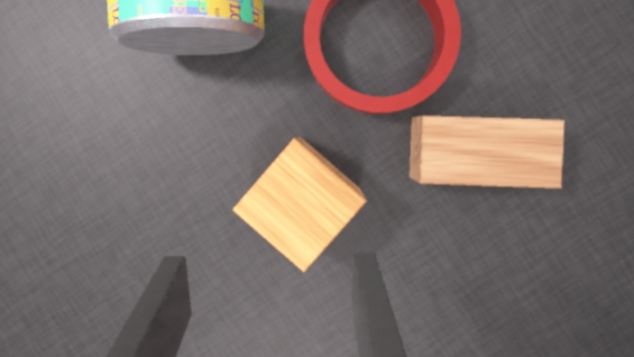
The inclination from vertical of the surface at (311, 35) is 90 deg.
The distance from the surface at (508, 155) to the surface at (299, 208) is 13 centimetres.
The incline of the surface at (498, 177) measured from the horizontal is 1 deg.
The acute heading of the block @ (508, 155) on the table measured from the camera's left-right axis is 2 deg.
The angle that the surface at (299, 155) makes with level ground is 1 deg.
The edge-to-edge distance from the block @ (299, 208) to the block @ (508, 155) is 3 centimetres.
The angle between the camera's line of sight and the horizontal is 83 deg.
